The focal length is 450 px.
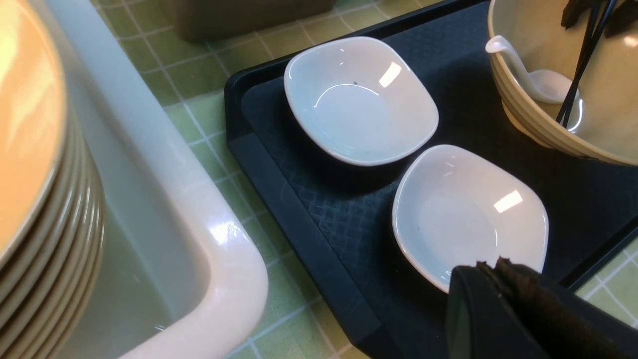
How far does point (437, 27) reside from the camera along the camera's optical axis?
487mm

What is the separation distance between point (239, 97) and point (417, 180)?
0.166m

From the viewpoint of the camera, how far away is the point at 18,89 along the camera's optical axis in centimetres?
16.7

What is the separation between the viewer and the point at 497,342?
8.1 centimetres

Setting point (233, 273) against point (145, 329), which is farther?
point (145, 329)

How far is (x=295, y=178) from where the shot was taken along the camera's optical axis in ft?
1.198

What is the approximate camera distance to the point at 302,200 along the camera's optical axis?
0.358 meters

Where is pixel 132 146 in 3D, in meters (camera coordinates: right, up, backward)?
(-0.084, 0.017, -0.201)

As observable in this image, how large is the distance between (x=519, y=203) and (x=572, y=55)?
0.204 meters

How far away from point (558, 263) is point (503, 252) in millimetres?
62

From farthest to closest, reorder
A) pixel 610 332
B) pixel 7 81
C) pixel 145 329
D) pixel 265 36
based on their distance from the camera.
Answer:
pixel 265 36, pixel 145 329, pixel 7 81, pixel 610 332

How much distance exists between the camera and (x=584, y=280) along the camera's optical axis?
1.240ft

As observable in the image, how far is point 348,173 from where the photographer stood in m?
0.378

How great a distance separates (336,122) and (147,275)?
0.643 ft

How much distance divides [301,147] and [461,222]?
0.147 m

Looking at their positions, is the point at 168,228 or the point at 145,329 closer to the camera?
the point at 168,228

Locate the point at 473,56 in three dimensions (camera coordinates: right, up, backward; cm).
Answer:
(16.1, 13.6, -47.7)

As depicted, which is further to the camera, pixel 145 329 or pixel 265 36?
pixel 265 36

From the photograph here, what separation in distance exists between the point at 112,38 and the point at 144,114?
4.7 cm

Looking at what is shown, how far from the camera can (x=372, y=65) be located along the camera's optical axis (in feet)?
1.374

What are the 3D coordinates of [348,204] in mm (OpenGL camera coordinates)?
(22, -15, -364)

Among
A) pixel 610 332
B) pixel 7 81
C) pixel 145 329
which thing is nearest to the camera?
pixel 610 332

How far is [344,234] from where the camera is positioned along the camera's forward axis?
0.351m
